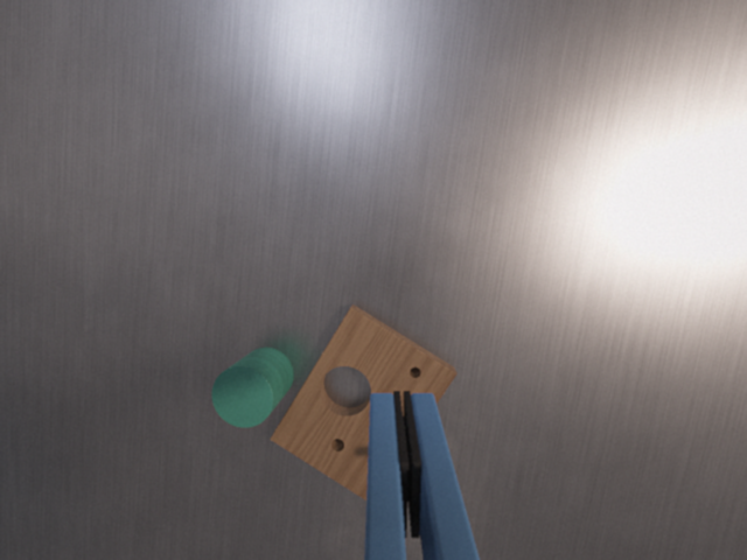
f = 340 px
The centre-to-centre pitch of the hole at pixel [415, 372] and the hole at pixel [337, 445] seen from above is 2 inches.
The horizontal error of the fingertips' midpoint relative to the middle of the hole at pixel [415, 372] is 1 inch.
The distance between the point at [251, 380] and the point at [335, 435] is 2 inches.
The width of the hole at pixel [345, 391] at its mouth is 1 inch.
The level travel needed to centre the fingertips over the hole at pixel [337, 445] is 3 inches.
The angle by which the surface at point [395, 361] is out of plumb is 90°.
